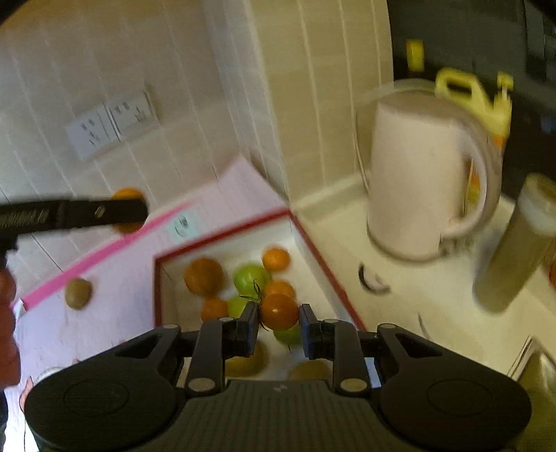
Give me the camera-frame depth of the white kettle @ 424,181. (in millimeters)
Approximately 282 millimeters.
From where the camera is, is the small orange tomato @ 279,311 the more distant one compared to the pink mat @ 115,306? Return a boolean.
False
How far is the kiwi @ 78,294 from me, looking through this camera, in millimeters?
Approximately 388 millimeters.
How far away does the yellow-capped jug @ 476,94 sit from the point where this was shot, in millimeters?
Approximately 269 millimeters.
